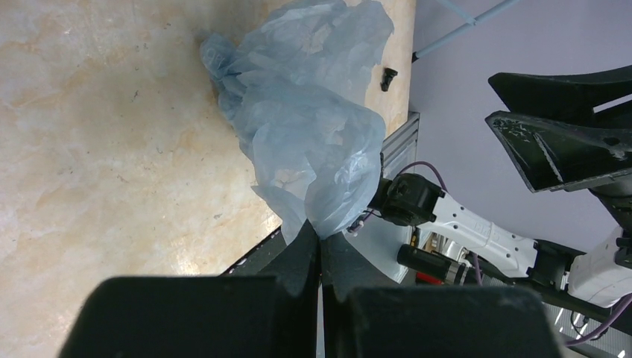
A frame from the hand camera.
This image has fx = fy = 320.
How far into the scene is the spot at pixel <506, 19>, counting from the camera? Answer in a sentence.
The spot at pixel <506, 19> is at a depth of 24.5in.
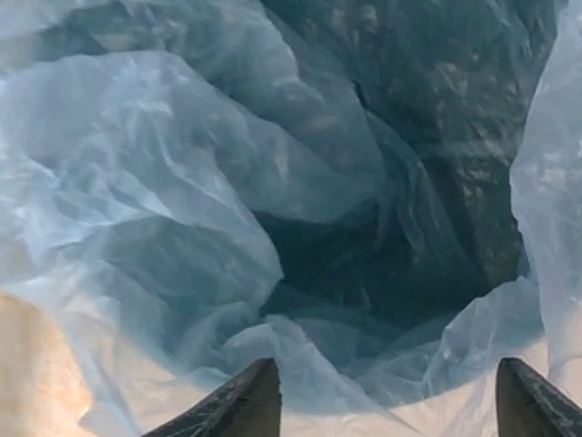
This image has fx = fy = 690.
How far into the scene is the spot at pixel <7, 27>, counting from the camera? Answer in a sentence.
The spot at pixel <7, 27> is at a depth of 11.1in.
